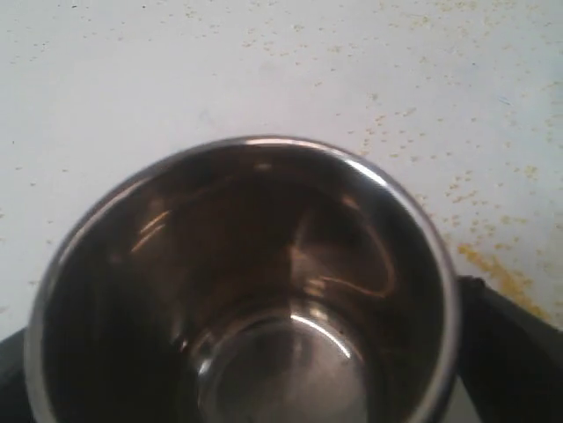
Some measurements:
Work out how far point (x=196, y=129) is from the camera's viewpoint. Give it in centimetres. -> ~21.3 centimetres
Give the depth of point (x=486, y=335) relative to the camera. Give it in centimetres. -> ~9.9 centimetres
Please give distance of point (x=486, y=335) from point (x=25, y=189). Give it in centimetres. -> ~19.4 centimetres
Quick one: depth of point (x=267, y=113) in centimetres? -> ~21.6 centimetres
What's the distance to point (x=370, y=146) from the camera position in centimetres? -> ~19.2 centimetres
